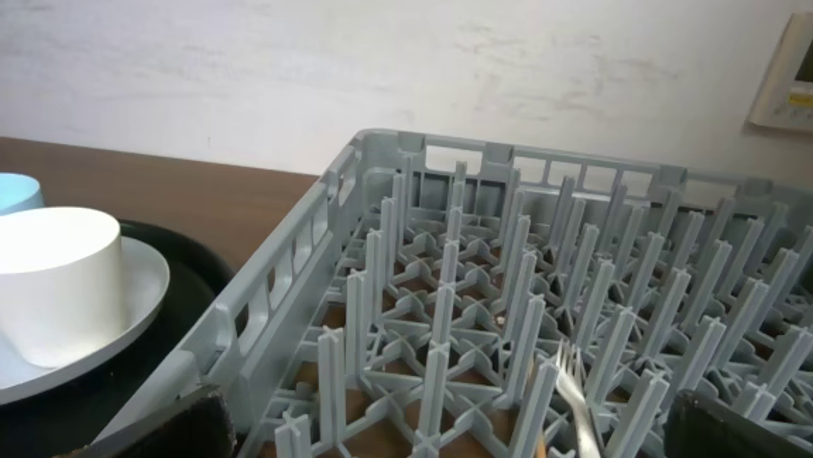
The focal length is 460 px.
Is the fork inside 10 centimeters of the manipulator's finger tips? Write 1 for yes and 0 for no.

0

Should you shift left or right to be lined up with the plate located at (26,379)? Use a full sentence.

Relative to the end effector, the plate falls on the left.

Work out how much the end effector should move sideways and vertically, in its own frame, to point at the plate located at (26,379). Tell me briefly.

Move 26.0 centimeters left and 12.1 centimeters down.

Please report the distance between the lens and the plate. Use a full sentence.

Relative to the camera, the plate sits at a depth of 27.9 centimeters.

